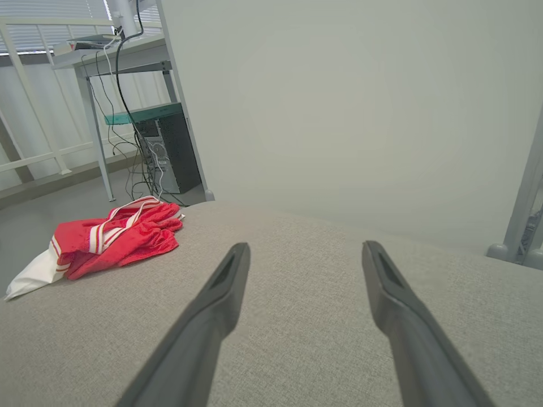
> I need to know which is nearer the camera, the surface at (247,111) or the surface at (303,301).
The surface at (303,301).
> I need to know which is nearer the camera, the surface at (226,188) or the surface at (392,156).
The surface at (392,156).
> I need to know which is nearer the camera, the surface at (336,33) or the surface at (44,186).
The surface at (336,33).
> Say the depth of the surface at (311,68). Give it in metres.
0.695 meters.
